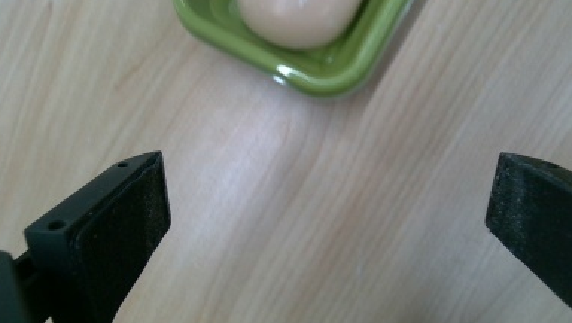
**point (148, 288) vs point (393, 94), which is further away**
That's point (148, 288).

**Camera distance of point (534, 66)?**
Point (534, 66) sits about 14.6 cm away.

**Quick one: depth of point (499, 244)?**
Looks like 15.8 cm.

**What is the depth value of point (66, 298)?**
The depth is 6.0 cm.

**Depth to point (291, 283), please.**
Close to 17.8 cm.

